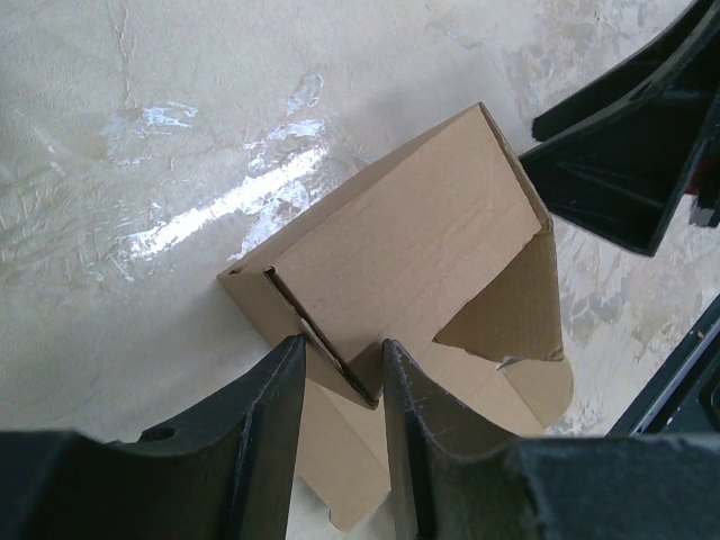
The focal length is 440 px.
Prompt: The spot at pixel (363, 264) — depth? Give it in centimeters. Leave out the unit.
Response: 14.5

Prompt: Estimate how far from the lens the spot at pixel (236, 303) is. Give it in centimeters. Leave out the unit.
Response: 22.0

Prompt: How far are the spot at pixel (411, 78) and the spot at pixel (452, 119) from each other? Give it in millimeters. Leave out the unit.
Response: 125

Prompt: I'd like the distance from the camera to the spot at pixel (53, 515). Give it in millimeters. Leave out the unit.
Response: 32

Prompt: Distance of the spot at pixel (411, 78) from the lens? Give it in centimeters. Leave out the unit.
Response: 27.7

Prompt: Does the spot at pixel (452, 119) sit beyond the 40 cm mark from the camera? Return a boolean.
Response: false

